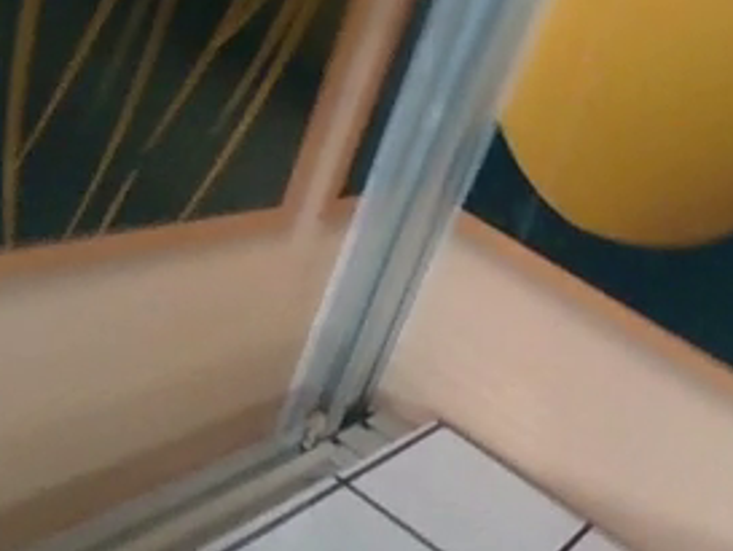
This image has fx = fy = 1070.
Point (347, 506) — depth (m)?
0.499 metres
Order point (108, 30) and point (718, 546) by distance to the camera: which is closest?
point (108, 30)
How far off is point (328, 71) from whoever took this picture (m)?
0.479 metres
Could you estimate how far point (731, 20) is from the camera (m)?
0.483 metres
